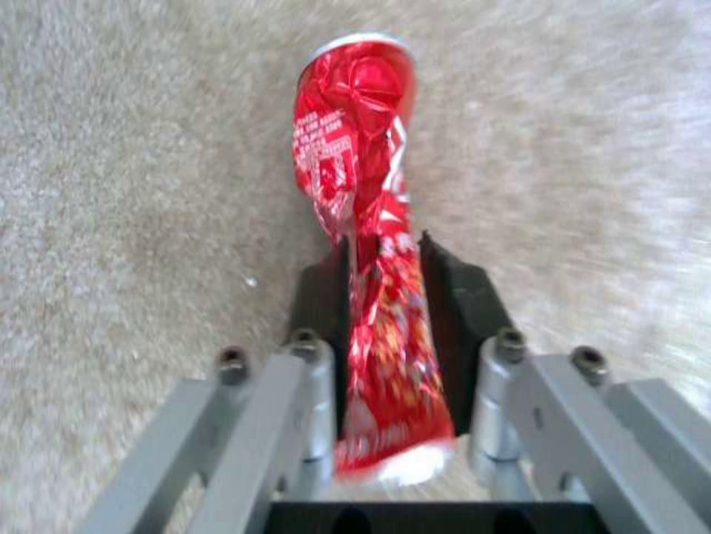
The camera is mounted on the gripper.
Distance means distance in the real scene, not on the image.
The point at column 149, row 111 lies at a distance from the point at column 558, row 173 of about 0.23 m.
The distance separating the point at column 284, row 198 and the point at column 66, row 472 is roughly 0.12 m.
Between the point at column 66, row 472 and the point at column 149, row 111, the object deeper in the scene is the point at column 149, row 111.
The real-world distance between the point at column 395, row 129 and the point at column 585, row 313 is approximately 0.14 m.
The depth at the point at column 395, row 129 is 0.13 m.
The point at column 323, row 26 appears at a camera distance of 0.20 m.
